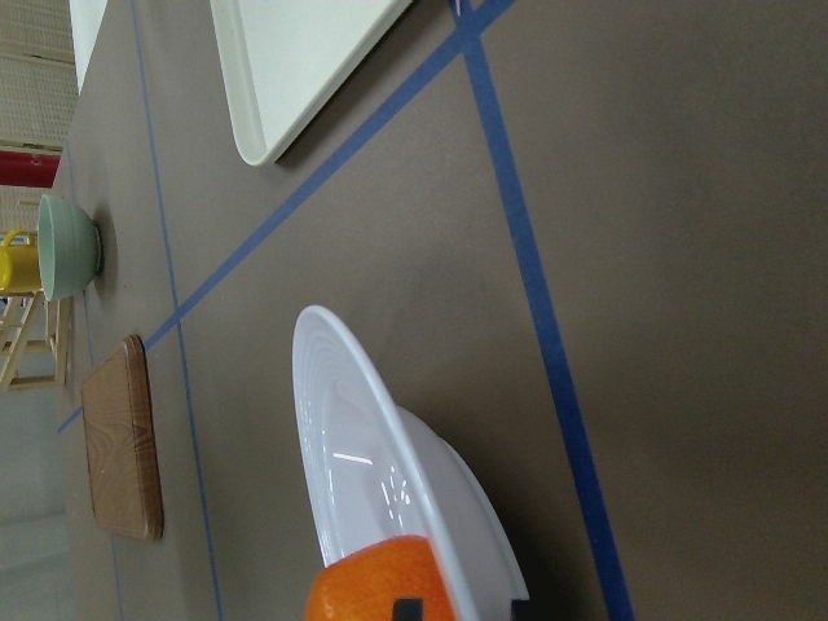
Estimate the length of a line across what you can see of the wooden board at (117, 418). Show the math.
True size ≈ 20.3 cm
Endpoints: (110, 355), (130, 536)
Size in the image = √((130 − 110)² + (536 − 355)²) = 182 px
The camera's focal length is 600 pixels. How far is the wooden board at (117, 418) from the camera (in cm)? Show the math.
Distance = focal length × true size ÷ size in the image = 600 × 20.3 ÷ 182 = 66.9 cm
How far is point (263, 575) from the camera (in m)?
0.421
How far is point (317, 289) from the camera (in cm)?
33.8
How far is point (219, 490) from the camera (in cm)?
48.2
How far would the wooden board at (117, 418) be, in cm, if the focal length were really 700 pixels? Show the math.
Distance = focal length × true size ÷ size in the image = 700 × 20.3 ÷ 182 = 78.1 cm
